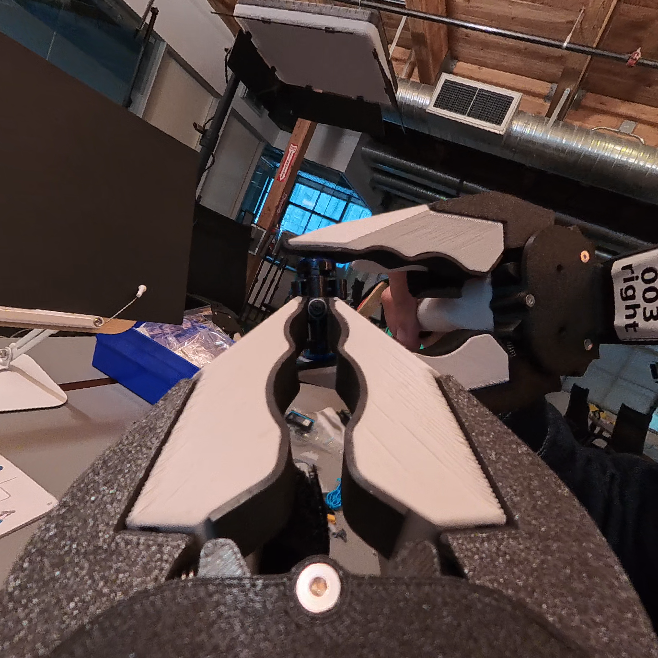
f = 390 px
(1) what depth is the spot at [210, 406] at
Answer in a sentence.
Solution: The spot at [210, 406] has a depth from the camera of 8.5 cm.
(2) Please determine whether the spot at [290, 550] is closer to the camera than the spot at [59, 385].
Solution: Yes
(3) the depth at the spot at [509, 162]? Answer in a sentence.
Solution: In camera coordinates, the spot at [509, 162] has a depth of 488.1 cm.
